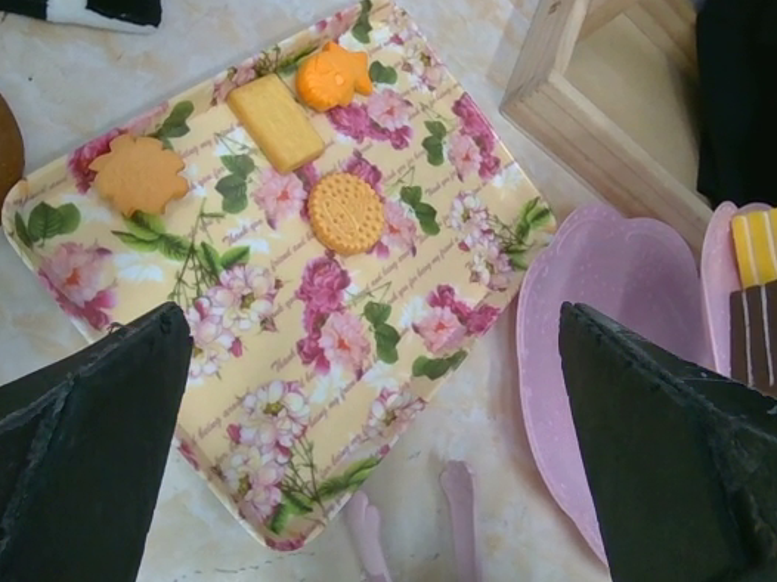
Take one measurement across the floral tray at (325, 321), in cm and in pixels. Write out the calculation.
Actual span ≈ 21.7 cm
Edges: (180, 93), (426, 403)
Span in pixels = √((426 - 180)² + (403 - 93)²) = 396 px
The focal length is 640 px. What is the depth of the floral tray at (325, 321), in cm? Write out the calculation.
Depth = focal length × actual span / span in pixels = 640 × 21.7 / 396 = 35.1 cm
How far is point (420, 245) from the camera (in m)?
0.403
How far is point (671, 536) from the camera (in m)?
0.091
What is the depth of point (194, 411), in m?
0.303
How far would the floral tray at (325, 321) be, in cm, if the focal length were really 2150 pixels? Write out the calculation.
Depth = focal length × actual span / span in pixels = 2150 × 21.7 / 396 = 117.8 cm
